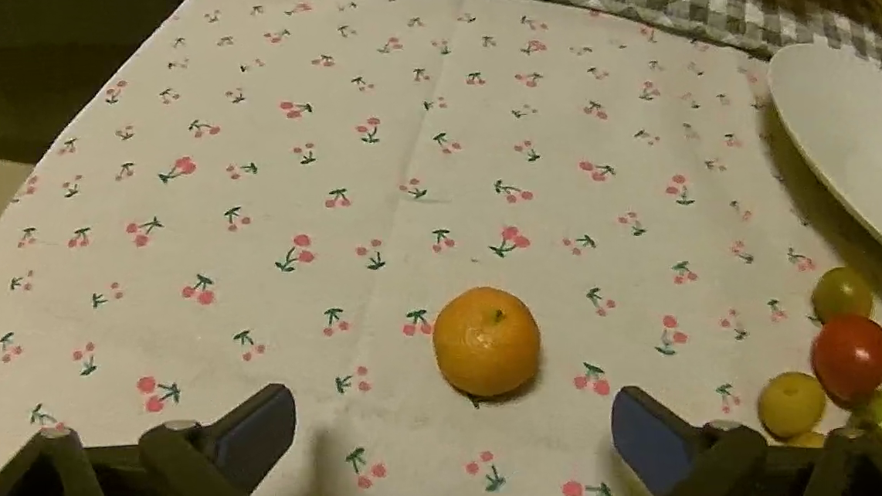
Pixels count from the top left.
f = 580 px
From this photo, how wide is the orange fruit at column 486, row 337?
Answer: Best guess: 0.035 metres.
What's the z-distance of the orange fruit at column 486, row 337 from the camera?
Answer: 0.182 metres.
